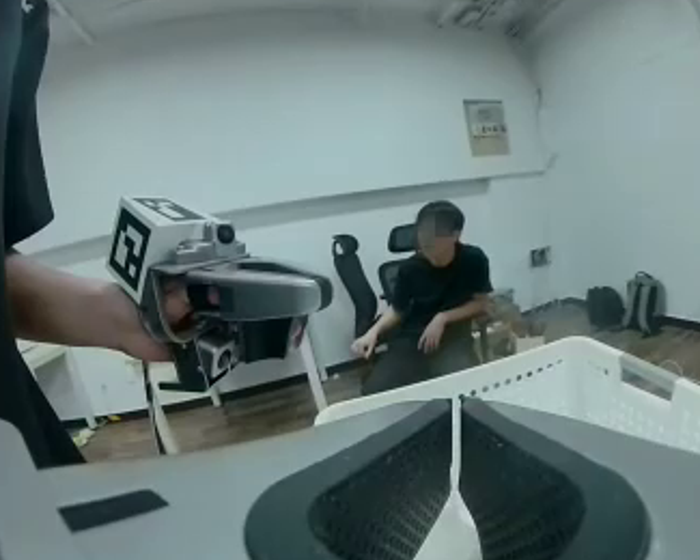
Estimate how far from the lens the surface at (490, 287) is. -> 146.1cm.
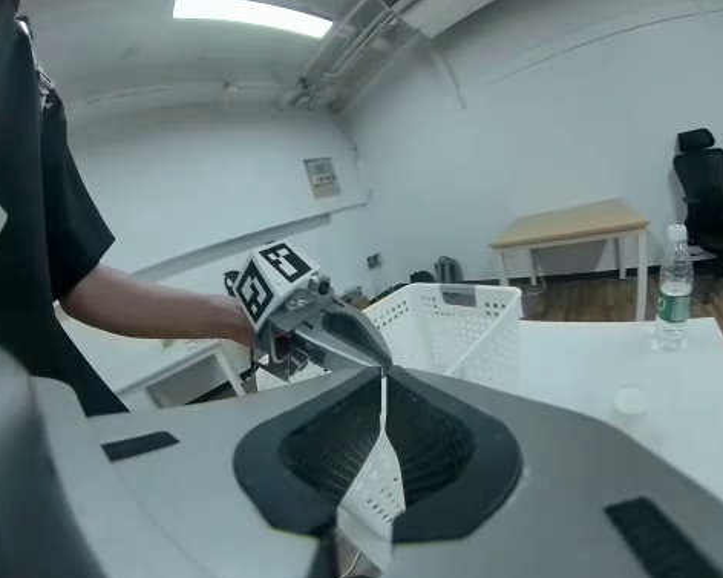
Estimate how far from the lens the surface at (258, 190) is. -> 247.2cm.
